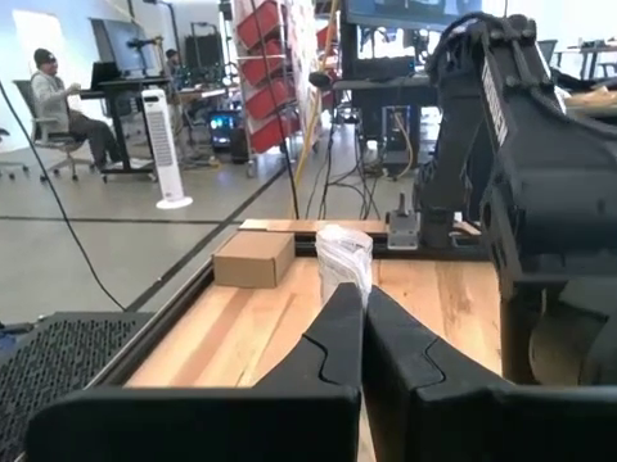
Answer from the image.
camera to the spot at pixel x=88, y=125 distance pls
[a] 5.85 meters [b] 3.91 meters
b
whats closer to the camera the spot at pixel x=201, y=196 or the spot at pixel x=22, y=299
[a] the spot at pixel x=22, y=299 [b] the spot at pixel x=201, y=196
a
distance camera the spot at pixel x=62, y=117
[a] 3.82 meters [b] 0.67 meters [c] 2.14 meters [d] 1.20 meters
a
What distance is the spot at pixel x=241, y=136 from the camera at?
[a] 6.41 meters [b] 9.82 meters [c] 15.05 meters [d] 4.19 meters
d
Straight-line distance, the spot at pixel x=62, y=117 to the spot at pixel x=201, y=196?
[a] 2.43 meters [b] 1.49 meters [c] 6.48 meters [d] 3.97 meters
b
